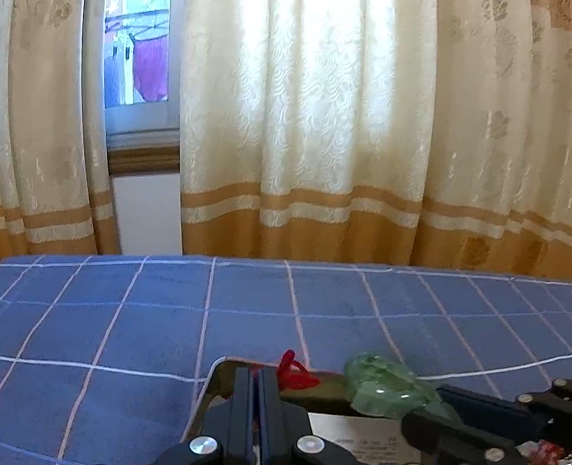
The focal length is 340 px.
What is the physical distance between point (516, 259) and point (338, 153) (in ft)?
2.481

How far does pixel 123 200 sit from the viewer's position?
0.766 metres

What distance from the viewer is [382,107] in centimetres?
73.2

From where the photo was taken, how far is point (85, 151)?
0.627 metres

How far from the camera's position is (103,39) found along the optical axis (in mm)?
579

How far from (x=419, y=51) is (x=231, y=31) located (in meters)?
0.399

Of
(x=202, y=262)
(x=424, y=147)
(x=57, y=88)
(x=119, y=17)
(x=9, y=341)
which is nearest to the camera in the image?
(x=9, y=341)

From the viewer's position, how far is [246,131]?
27.89 inches

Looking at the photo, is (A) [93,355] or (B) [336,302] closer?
(A) [93,355]

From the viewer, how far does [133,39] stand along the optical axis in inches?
43.28

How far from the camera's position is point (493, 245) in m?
0.803

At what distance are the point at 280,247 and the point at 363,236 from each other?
0.232m

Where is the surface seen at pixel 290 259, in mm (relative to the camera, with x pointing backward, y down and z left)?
(-764, 60, -11)

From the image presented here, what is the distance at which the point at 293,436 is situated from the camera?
0.076 metres

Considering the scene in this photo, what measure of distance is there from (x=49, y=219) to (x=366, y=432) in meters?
0.697

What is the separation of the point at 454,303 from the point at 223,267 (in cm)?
29.2

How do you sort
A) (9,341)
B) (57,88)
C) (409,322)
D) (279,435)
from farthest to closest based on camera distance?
(57,88) > (409,322) > (9,341) > (279,435)

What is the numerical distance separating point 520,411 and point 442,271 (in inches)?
14.72

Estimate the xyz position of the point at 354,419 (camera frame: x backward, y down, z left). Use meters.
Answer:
(-0.206, 0.126, -0.051)

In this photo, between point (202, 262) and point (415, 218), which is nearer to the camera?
point (202, 262)

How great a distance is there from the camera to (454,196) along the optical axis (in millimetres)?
784

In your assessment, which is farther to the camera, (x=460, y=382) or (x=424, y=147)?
(x=424, y=147)

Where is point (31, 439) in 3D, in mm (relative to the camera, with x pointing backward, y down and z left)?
(-151, 137, 177)
